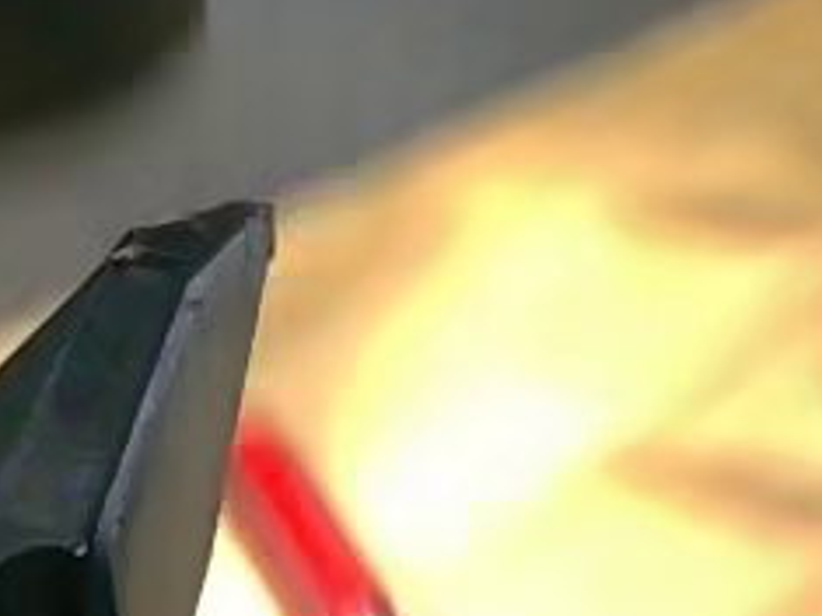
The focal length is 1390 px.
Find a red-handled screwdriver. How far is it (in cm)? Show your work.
Position in the image: (327, 589)
Edge pixels: (285, 613), (365, 563)
Size in pixels = sqrt((365 - 285)**2 + (613 - 563)**2) = 94 px
Actual size ~ 2.3 cm
Distance = focal length * actual size / size in pixels = 1390 * 2.3 / 94 = 34.0 cm
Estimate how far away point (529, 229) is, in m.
0.428
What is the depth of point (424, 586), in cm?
35.4
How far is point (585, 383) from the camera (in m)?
0.397
